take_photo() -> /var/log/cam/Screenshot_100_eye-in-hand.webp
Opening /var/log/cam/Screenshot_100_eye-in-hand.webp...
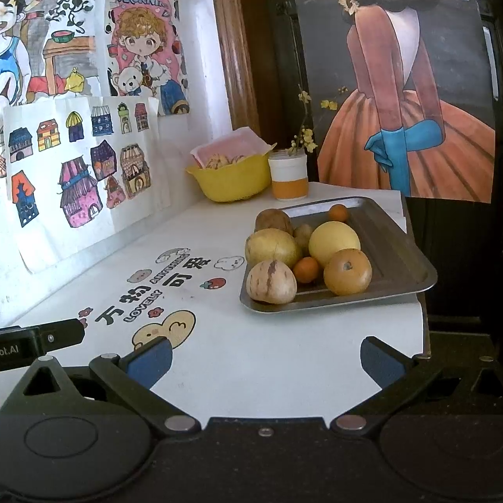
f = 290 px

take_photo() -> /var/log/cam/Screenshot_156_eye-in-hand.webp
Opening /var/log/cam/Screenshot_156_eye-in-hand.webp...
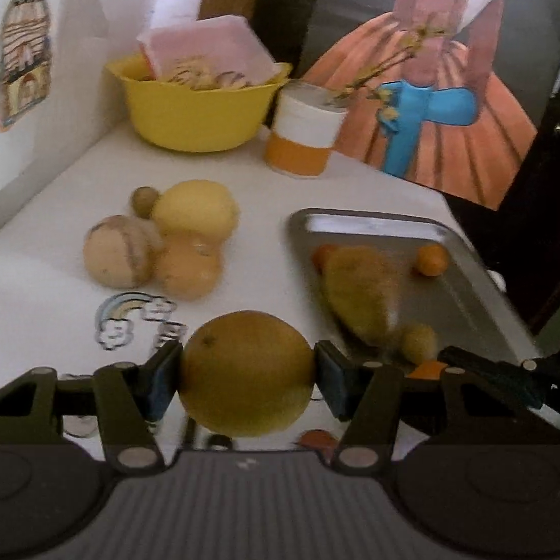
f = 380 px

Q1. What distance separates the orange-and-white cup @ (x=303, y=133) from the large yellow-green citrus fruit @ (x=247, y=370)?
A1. 35.0 cm

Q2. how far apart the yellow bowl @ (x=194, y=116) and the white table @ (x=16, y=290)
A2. 24.7 cm

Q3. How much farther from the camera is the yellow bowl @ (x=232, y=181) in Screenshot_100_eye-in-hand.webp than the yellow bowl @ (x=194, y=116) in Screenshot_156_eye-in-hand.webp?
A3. 22.8 cm

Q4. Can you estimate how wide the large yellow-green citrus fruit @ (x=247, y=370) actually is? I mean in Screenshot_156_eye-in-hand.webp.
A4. 4.4 cm

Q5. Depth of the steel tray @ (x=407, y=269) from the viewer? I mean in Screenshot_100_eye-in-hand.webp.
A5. 29.0 cm

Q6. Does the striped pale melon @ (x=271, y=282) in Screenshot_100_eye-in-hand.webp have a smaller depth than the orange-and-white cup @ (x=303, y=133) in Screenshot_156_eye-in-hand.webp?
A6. Yep

